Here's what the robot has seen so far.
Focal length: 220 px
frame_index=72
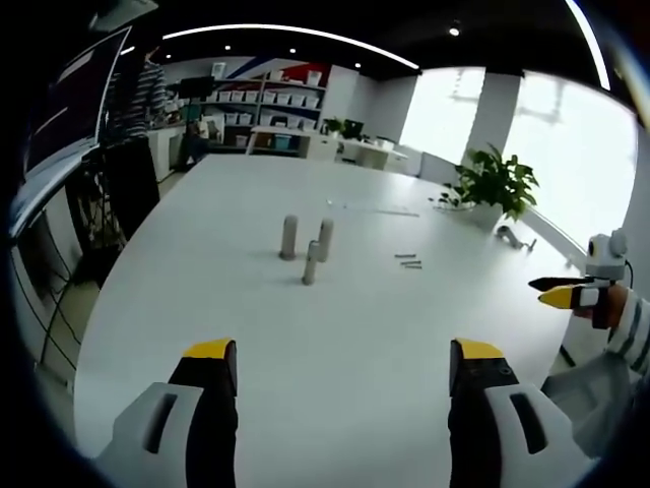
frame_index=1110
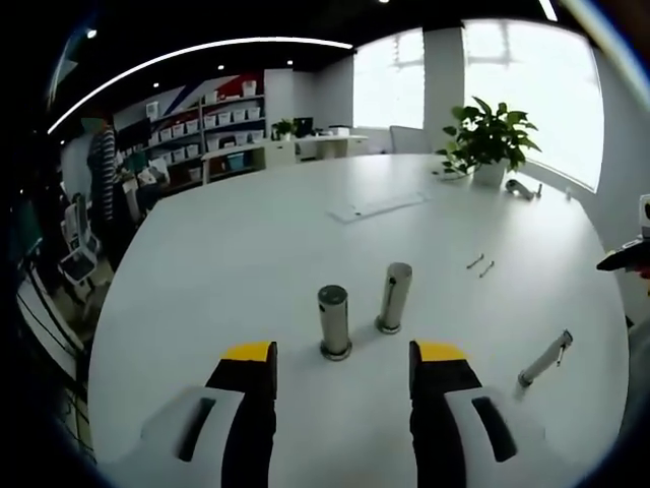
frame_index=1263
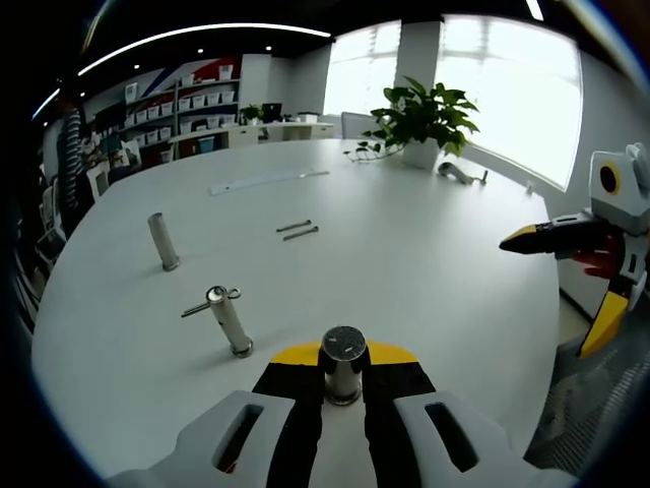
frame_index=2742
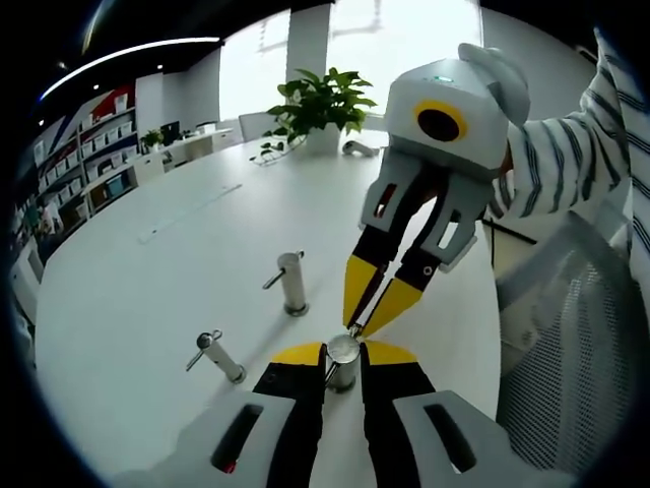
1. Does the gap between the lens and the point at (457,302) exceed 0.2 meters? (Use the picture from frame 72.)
yes
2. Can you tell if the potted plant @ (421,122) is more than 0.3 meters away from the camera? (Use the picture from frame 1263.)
yes
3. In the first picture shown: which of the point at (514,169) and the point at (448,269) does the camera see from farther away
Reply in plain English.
In terms of distance to the camera, between the point at (514,169) and the point at (448,269) the larger belongs to the point at (514,169).
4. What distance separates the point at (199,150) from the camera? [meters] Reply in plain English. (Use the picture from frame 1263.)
Relative to the camera, the point at (199,150) sits at a depth of 3.629 meters.
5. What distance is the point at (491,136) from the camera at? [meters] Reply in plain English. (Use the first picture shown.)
The range from the camera to the point at (491,136) is 2.031 meters.
